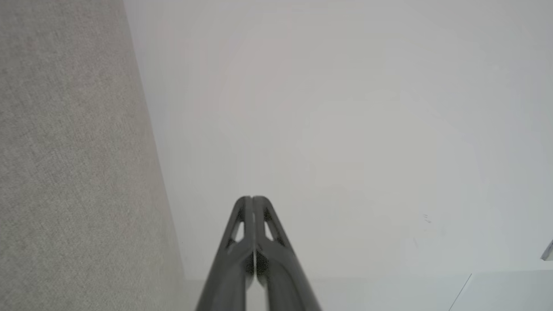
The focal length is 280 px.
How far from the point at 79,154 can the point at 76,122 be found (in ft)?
0.08

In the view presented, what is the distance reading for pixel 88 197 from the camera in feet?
0.72

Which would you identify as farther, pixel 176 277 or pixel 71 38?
pixel 176 277

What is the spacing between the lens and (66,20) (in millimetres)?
204

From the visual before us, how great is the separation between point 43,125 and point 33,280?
0.10 m

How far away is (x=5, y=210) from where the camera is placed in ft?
0.47

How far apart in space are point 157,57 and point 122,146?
28.8cm

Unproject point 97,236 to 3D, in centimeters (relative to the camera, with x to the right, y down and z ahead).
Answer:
(-15.7, 7.1, 23.0)

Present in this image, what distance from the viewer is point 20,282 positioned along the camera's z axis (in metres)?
0.15

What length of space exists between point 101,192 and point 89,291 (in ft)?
0.28

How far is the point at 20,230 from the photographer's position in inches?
6.05

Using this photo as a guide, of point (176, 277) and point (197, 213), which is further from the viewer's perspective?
point (197, 213)

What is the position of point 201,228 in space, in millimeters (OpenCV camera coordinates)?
(-198, 190, 715)

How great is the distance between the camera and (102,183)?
0.795 ft

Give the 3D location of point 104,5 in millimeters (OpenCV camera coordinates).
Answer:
(-173, -151, 264)

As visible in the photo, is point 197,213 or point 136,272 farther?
point 197,213

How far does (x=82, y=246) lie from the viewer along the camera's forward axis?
21.0cm

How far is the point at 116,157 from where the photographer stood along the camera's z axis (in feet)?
0.89

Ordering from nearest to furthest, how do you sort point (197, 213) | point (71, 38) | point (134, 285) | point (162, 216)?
point (71, 38) → point (134, 285) → point (162, 216) → point (197, 213)

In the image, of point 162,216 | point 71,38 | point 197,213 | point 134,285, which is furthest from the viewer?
point 197,213

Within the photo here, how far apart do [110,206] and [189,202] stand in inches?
16.86

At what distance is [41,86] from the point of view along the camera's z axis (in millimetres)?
175

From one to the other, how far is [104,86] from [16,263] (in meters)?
0.17
